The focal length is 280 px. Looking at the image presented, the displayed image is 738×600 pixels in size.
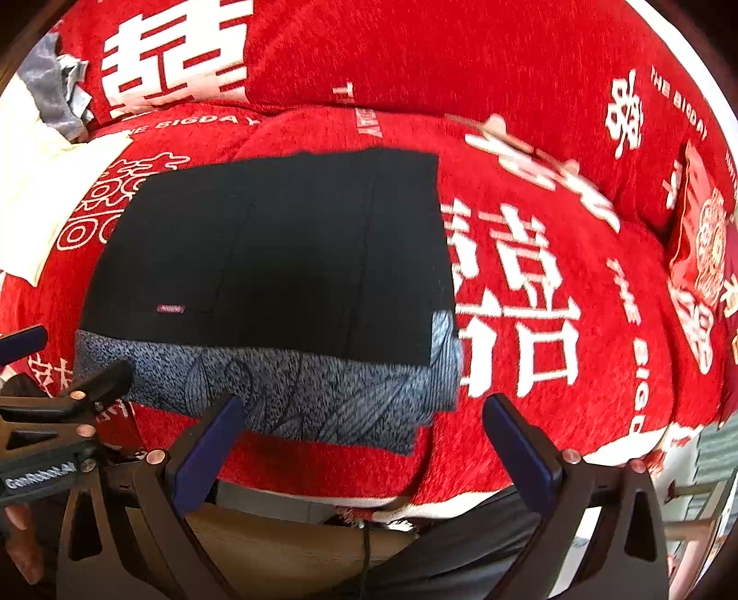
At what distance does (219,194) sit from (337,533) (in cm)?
29.6

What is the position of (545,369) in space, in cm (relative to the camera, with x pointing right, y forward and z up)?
(16.1, 20.8, -4.8)

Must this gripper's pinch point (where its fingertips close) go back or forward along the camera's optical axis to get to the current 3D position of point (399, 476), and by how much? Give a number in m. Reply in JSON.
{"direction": "forward", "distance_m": 0.061}

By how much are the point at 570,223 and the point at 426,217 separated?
308mm

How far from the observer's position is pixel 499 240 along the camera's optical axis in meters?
0.259

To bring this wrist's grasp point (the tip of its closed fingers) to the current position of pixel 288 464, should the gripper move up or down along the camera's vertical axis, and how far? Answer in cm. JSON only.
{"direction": "down", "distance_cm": 7.5}

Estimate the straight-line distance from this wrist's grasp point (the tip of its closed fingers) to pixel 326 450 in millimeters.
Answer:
87

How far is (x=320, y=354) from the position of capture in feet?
0.433

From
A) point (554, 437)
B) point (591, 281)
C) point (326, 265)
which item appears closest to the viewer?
point (326, 265)

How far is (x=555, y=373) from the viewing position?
0.208 meters

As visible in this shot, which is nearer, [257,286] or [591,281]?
[257,286]

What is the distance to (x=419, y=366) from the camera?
0.129 meters

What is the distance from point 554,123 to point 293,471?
61.6cm

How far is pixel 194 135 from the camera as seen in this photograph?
1.048 feet

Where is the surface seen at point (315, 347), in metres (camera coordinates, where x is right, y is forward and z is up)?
(-0.022, 0.134, -0.016)

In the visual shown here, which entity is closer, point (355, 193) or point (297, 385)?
point (297, 385)

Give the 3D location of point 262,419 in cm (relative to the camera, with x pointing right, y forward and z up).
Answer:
(-4.8, 12.5, -5.1)

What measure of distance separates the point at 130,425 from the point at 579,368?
0.434m

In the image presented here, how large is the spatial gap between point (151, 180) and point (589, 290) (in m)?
0.485

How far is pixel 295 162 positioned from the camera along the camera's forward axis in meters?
0.178

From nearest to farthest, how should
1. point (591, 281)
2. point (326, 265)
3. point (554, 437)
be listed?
point (326, 265) < point (554, 437) < point (591, 281)

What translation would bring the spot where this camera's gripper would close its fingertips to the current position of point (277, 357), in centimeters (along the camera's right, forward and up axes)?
(-4.2, 0.3, 1.6)

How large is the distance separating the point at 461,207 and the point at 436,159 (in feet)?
0.370

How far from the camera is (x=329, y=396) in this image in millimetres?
124

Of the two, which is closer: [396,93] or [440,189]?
[440,189]

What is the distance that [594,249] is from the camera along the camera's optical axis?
29.8 centimetres

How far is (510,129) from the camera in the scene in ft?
1.213
